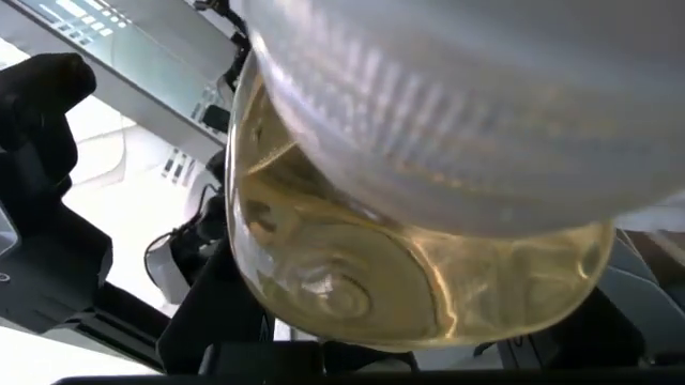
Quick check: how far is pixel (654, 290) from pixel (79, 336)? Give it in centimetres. Approx. 121.1 cm.
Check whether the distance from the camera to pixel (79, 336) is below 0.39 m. Yes.
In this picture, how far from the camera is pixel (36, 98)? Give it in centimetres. Approx. 24.0 cm.
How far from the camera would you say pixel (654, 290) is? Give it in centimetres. Approx. 90.2 cm.
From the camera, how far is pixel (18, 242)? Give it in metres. Approx. 0.219 m.
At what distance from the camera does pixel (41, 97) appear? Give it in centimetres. Approx. 24.2 cm.
